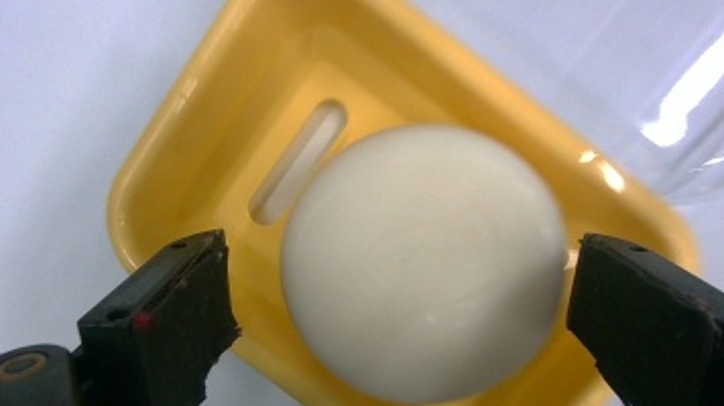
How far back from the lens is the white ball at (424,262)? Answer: 10.3 cm
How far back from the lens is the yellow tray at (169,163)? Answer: 12.3 cm
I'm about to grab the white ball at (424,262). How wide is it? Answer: 6.6 cm
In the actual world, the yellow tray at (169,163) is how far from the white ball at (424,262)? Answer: 7.6 cm
